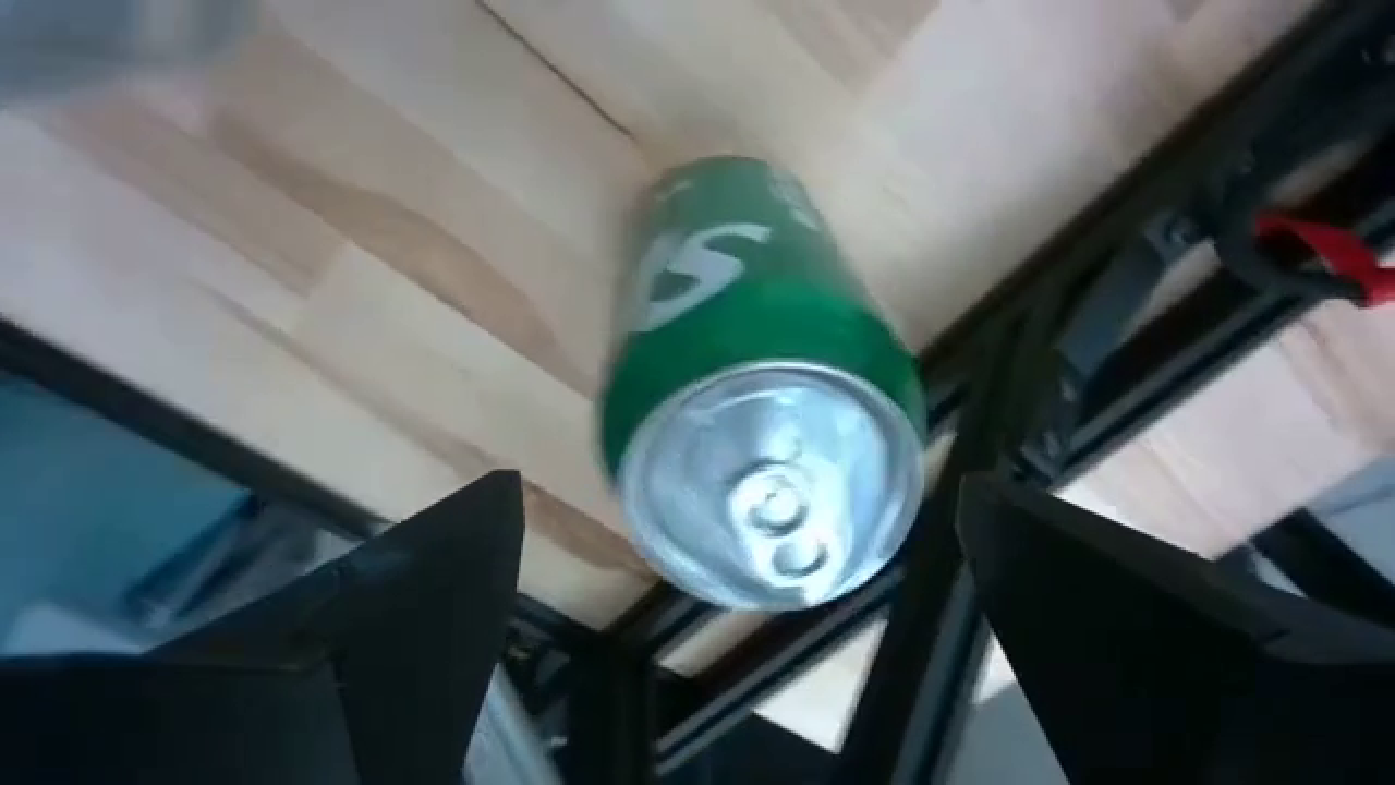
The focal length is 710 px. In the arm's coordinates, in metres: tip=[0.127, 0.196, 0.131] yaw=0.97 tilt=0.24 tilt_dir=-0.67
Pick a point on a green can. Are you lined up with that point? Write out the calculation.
Green can: at (763, 400)
Spot straight below the gripper: (757, 448)
Error right in the image: about 0.002 m
Error up in the image: about 0.008 m
Image right, in the arm's axes = (cos(yaw), sin(yaw)) = (cos(0.97), sin(0.97)) = (0.565, 0.825)
Image up, in the arm's axes = (-sin(yaw), cos(yaw)) = (-0.825, 0.565)
Move = error right * image right + error up * image up = 0.002 * (0.565, 0.825) + 0.008 * (-0.825, 0.565) = (-0.005, 0.006) m
Goal = tip + move = (0.127, 0.196) + (-0.005, 0.006) = (0.122, 0.202) m
Length of the move = sqrt((-0.005)^2 + 0.006^2) = 0.008 m
Lined up (within 0.02 m)? 0.008 < 0.02, so yes
